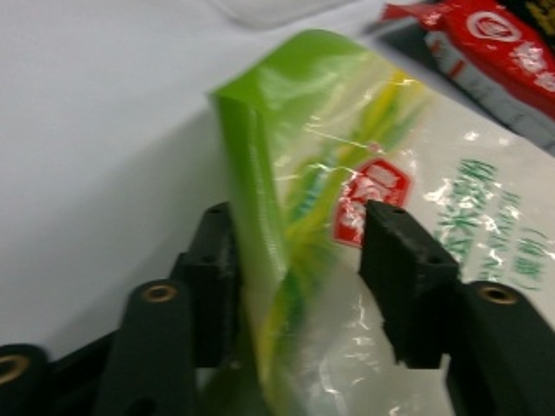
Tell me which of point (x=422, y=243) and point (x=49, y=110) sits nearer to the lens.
point (x=422, y=243)
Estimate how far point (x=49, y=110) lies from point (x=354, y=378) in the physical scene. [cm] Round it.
13
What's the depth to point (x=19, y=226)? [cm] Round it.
11
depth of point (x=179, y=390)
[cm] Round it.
5
